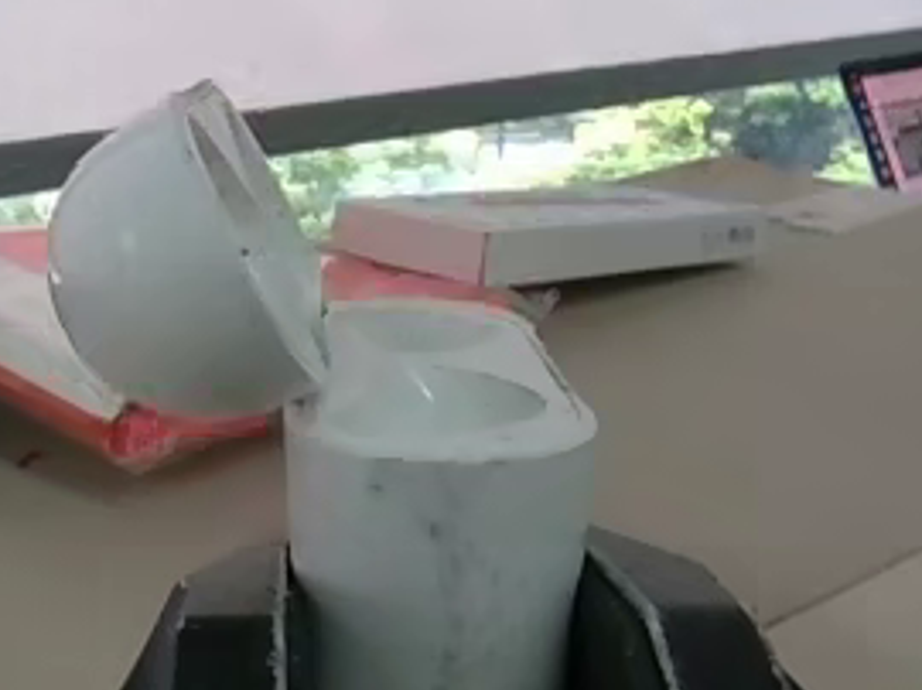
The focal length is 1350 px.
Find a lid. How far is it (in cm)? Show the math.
Position in the image: (179, 261)
Edge pixels: (109, 138), (255, 412)
Apparent size = √((255 - 109)² + (412 - 138)²) = 310 px
Physical size ≈ 1.9 cm
Depth = focal length · physical size / apparent size = 1350 · 1.9 / 310 = 8.3 cm
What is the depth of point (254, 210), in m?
0.084
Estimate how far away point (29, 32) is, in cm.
71.1
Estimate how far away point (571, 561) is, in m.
0.087
